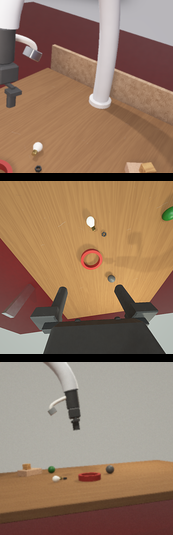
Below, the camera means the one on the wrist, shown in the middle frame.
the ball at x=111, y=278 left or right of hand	right
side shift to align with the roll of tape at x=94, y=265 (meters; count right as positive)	0.04
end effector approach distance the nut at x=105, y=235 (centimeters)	21
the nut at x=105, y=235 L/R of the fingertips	right
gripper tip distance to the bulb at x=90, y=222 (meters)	0.22
